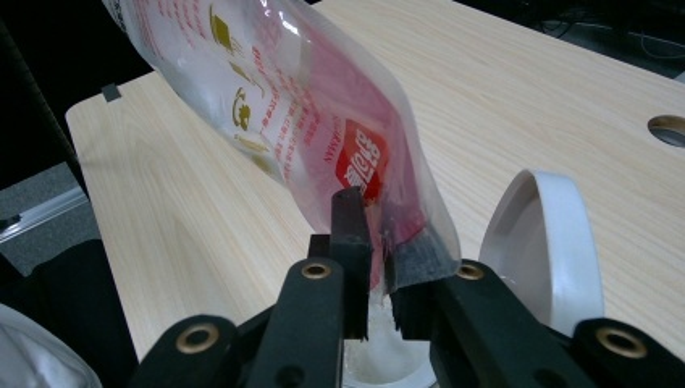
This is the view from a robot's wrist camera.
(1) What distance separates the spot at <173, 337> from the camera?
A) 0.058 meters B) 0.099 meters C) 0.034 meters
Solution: A) 0.058 meters
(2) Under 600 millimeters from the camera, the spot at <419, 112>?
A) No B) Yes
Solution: B) Yes
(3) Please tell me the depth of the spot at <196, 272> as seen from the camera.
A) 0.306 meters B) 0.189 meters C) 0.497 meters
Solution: A) 0.306 meters
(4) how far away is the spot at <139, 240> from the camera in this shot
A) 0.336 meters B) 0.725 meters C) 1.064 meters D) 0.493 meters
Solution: A) 0.336 meters
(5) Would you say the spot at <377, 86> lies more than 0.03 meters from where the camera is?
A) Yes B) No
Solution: A) Yes
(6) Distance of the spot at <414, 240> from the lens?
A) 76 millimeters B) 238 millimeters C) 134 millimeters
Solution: A) 76 millimeters
